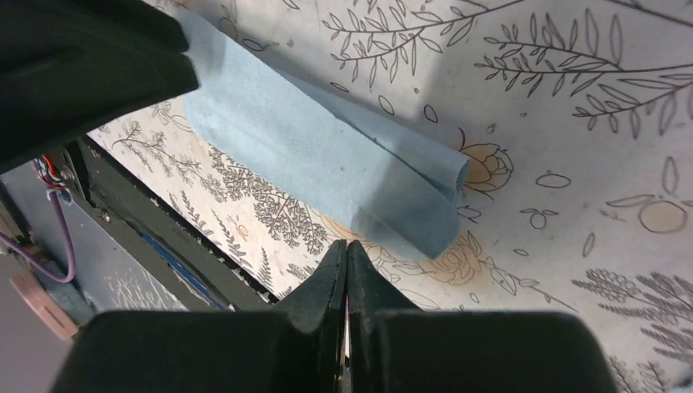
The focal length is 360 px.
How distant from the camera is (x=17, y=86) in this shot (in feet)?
0.333

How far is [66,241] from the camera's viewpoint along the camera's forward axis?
0.433 metres

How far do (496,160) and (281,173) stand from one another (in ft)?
0.300

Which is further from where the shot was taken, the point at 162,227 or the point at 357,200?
the point at 162,227

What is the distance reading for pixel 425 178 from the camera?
4.64 inches

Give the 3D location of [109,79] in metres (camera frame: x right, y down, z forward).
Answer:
(-0.075, -0.037, 0.114)

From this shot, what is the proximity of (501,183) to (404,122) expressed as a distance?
36 millimetres

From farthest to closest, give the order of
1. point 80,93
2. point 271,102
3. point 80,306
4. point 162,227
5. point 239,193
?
point 80,306 > point 162,227 > point 239,193 > point 271,102 > point 80,93

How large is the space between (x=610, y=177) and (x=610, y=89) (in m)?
0.022

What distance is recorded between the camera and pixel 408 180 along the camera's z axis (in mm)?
121

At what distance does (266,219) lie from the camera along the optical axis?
193 millimetres

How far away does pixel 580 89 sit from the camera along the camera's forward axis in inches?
3.37

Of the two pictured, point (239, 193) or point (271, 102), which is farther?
point (239, 193)

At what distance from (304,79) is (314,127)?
1.8cm

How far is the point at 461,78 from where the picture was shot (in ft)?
0.330

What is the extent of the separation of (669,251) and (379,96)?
0.297ft

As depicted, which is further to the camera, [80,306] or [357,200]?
[80,306]

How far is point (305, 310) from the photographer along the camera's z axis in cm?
7.6

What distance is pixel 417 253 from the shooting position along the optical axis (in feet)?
0.456

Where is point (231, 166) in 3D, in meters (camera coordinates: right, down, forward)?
(-0.060, -0.016, 0.188)

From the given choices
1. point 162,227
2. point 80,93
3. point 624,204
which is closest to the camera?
point 624,204

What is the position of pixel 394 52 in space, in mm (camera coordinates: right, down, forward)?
(14, -43, 108)

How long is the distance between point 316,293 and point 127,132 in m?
0.218
